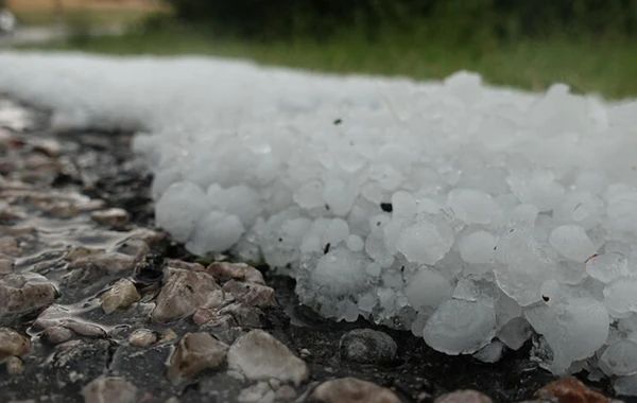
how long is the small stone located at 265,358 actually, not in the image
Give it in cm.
1.5 centimeters
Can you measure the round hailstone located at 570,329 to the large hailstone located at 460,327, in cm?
2.0 centimeters
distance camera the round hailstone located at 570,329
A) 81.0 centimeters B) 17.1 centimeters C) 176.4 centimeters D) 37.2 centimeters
B) 17.1 centimeters
